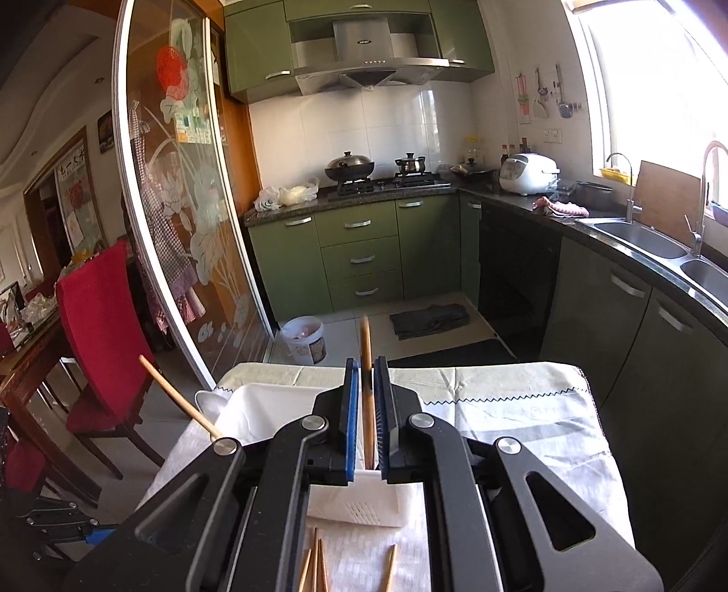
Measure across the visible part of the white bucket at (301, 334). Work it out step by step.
True size ≈ 20.8 cm
Opposite edges: (285, 343), (323, 339)
Apparent size = √((323 - 285)² + (343 - 339)²) = 38 px
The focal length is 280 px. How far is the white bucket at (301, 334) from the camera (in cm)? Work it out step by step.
Distance = focal length × true size / apparent size = 280 × 20.8 / 38 = 153.3 cm
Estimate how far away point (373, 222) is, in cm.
158.4
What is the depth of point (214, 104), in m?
1.083
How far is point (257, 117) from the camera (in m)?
1.650
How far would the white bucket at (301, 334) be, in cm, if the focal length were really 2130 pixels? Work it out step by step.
Distance = focal length × true size / apparent size = 2130 × 20.8 / 38 = 1165.9 cm
